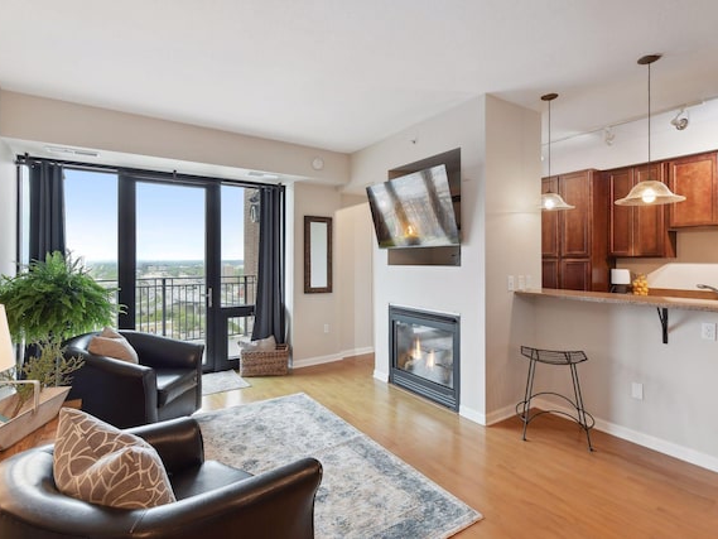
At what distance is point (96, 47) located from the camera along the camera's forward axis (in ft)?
8.41

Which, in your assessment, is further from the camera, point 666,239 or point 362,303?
point 362,303

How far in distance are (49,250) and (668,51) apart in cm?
523

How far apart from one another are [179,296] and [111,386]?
78.1 inches

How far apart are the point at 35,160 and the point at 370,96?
10.3ft

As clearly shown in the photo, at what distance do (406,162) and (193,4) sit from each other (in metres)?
2.45

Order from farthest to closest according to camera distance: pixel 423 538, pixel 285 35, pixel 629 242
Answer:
1. pixel 629 242
2. pixel 285 35
3. pixel 423 538

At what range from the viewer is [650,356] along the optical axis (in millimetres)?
2824

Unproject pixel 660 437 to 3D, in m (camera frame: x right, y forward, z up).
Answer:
(2.19, 2.75, -1.22)

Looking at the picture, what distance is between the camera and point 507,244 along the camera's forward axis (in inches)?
133

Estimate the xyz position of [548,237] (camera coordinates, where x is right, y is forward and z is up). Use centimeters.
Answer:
(266, 533, 44)

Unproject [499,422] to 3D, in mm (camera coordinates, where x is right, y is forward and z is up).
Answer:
(1213, 3294, -1319)

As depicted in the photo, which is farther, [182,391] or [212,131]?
[212,131]

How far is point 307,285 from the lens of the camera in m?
5.12

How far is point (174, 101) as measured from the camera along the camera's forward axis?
11.2ft

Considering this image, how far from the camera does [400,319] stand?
13.7ft

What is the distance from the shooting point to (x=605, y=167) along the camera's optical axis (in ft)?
16.0

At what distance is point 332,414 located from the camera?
3442 millimetres

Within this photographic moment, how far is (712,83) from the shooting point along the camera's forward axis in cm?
298

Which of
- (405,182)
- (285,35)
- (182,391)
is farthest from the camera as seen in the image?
(405,182)

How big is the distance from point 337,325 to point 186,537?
4368 millimetres

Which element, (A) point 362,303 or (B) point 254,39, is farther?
(A) point 362,303

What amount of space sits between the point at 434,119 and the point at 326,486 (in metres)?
3.23
